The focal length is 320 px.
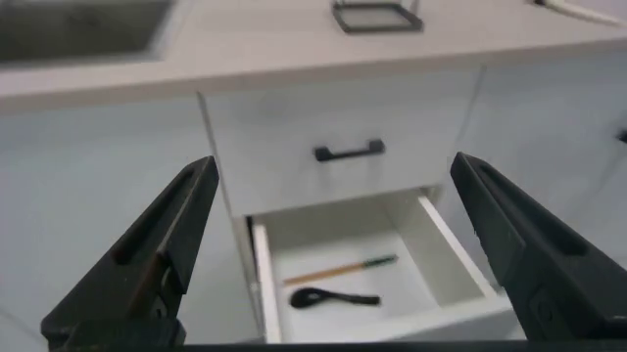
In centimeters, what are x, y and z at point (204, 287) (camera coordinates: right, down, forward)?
(-20.5, 20.7, 61.4)

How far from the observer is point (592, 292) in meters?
0.069

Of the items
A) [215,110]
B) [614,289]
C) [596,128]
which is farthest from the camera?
[596,128]

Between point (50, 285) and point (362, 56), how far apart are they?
1.945 ft

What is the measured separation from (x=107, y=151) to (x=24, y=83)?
0.102 meters

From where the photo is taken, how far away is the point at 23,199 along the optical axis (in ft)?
1.339

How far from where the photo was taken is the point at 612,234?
84.7 centimetres

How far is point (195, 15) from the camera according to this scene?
1.801ft

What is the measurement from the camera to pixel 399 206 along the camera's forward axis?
705 millimetres

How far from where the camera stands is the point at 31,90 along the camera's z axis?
0.325m

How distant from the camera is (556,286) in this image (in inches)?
2.95

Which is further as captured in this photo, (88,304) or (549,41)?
(549,41)

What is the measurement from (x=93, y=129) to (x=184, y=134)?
100 millimetres

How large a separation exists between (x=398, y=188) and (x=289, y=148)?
0.225 metres

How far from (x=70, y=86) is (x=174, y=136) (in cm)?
11.5

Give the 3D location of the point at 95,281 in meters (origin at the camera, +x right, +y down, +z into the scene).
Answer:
(-0.051, 0.024, 0.076)

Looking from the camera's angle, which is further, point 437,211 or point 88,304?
point 437,211

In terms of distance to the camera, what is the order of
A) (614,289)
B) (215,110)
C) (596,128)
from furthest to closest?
(596,128) > (215,110) > (614,289)

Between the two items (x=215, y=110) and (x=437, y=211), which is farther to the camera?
(x=437, y=211)

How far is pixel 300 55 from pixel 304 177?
184 millimetres

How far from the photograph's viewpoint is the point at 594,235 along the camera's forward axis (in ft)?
2.744

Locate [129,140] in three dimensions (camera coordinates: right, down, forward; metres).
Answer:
(-0.222, -0.049, 0.392)

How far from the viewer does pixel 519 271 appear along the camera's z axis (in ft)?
0.291
